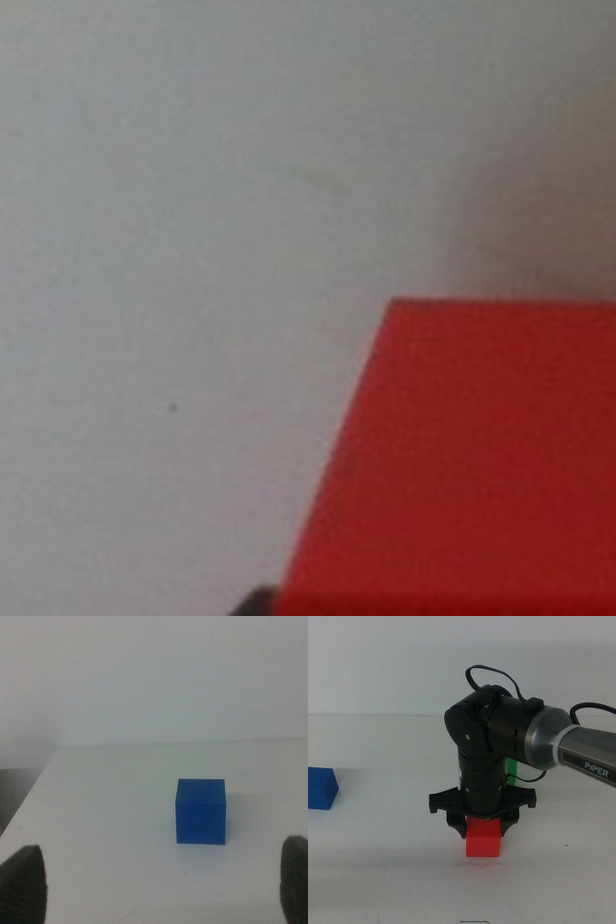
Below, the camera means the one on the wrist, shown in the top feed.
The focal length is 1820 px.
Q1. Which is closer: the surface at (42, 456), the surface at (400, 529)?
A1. surface at (400, 529)

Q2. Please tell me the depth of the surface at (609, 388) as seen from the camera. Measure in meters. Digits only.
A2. 0.127

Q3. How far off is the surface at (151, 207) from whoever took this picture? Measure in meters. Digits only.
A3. 0.148

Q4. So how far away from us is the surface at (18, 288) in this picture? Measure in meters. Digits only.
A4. 0.152

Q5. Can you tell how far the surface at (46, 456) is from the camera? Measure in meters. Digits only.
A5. 0.156

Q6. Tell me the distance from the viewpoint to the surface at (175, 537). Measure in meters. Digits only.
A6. 0.156

